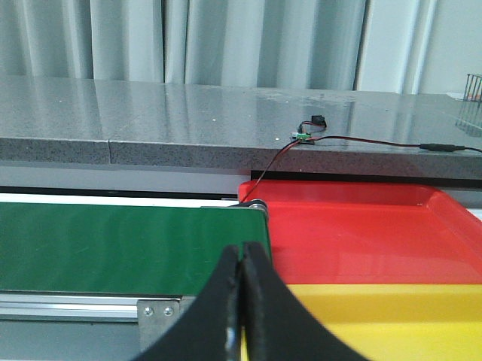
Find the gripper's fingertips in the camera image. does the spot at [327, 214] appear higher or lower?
higher

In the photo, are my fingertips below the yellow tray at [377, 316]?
no

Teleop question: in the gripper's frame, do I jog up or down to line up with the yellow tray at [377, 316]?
down

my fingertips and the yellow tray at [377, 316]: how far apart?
296 mm

